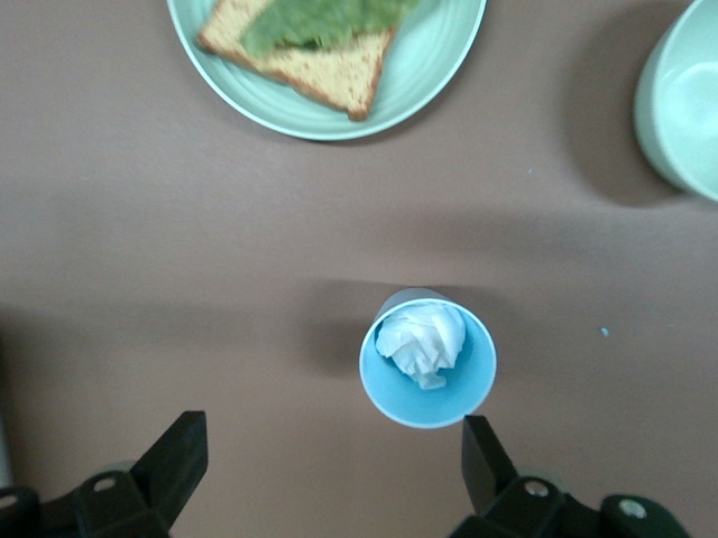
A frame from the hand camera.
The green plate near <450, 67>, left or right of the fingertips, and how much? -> right: 6.5 cm
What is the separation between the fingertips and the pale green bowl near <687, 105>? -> 31.0 cm
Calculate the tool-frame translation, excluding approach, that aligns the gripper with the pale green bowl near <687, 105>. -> right: 22.6 cm, up: 16.3 cm
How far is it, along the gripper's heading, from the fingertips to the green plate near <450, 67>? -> 12.3 cm
